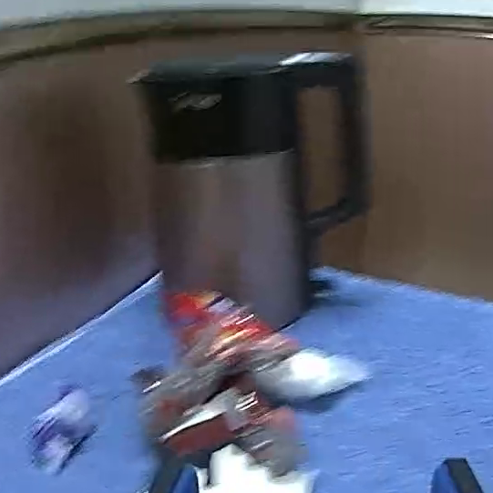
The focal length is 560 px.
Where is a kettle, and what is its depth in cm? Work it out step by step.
Pixel: (240, 234)
Edges: (153, 203), (366, 178)
Apparent span = sqrt((366 - 153)**2 + (203 - 178)**2) = 214 px
True span ~ 18.8 cm
Depth = focal length * true span / apparent span = 560 * 18.8 / 214 = 49.2 cm
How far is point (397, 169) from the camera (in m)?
1.134
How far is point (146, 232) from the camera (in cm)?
60.4
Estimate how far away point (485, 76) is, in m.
0.969
